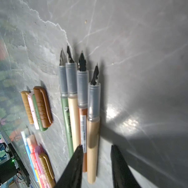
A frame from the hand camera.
Relative to the camera, the tan pen @ column 92, row 138 sits at a depth of 100 mm.
Relative to the camera, the point at column 74, row 64 sits at a depth of 99 mm.
Relative to the camera, the point at column 50, row 59 sits at a depth of 128 mm.
Relative to the camera, the point at column 13, row 163 sits at a depth of 445 mm.
Relative to the camera, the point at column 47, row 145 sits at a depth of 208 mm.
Relative to the camera, the point at column 173, row 91 sits at a depth of 59 mm.
Between the point at column 44, row 128 and the point at column 83, row 127, the one closer to the camera is the point at column 83, row 127.
The tan pen @ column 92, row 138 and the point at column 173, row 91 are 73 mm apart.
